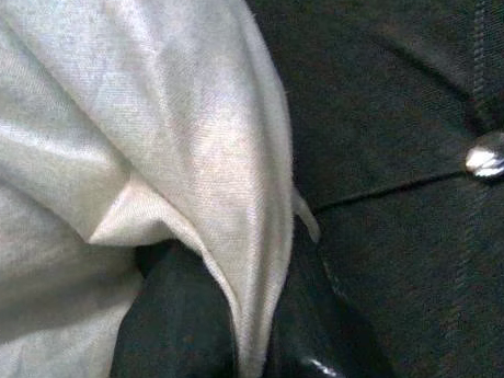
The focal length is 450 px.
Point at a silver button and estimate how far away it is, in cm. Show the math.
Pixel: (495, 152)
Edge pixels: (483, 135), (503, 174)
Size in the image = √((503 − 483)² + (174 − 135)²) = 44 px
Real size ≈ 1.9 cm
Depth = focal length × real size ÷ size in the image = 450 × 1.9 ÷ 44 = 19.4 cm
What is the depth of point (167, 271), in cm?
6.7
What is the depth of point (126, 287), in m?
0.083
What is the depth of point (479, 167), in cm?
19.6
